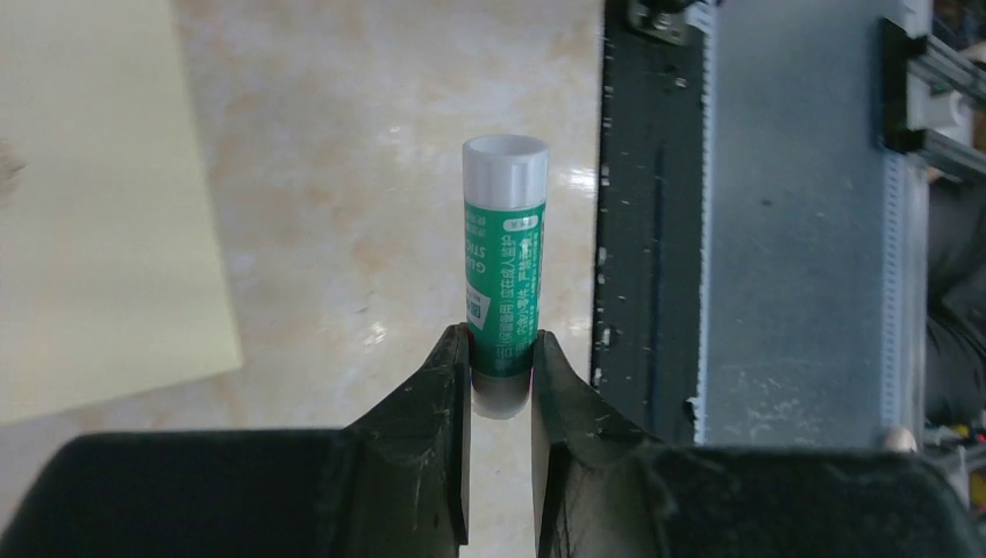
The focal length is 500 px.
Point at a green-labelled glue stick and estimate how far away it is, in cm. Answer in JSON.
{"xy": [505, 159], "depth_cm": 10.6}
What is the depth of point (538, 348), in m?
0.126
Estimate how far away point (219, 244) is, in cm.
26.1
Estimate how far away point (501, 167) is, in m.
0.106
